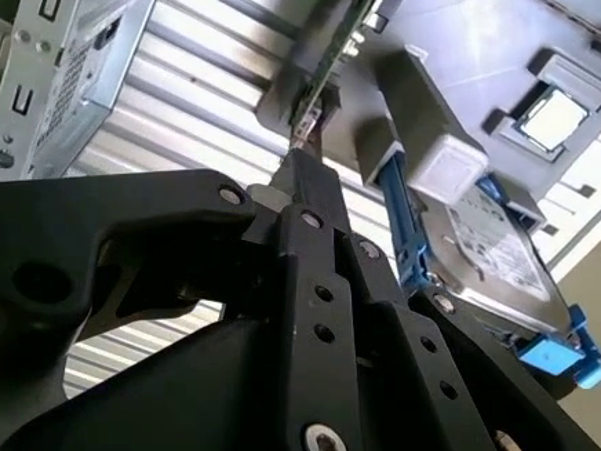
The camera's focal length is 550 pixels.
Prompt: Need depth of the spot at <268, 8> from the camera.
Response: ~33.3 cm.

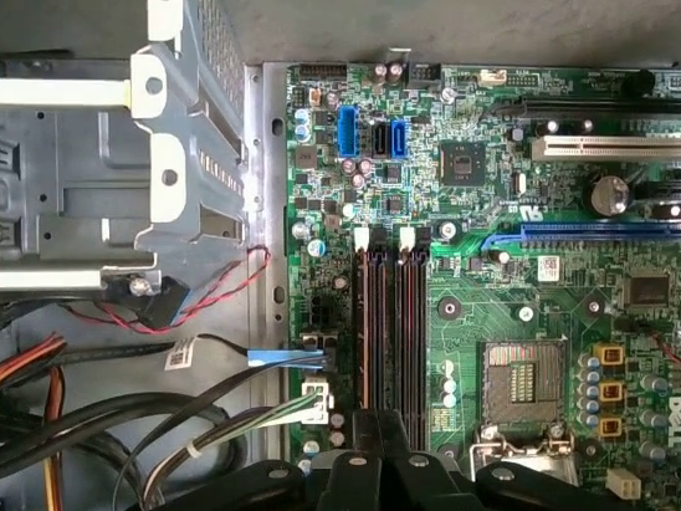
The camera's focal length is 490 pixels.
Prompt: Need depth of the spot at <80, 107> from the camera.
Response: ~10.1 cm.

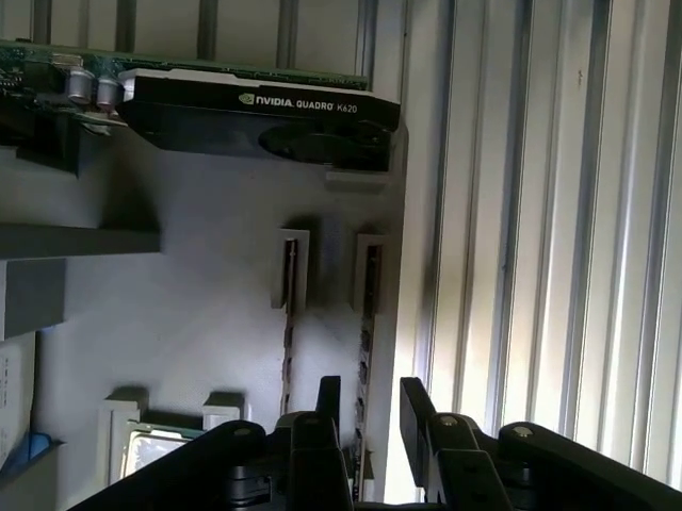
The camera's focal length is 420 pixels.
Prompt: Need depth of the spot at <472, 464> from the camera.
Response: ~9.0 cm.

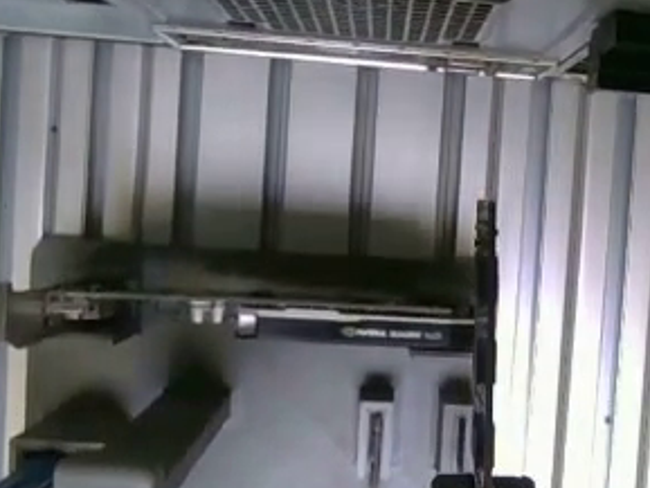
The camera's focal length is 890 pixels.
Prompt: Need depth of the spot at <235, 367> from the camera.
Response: ~40.0 cm.

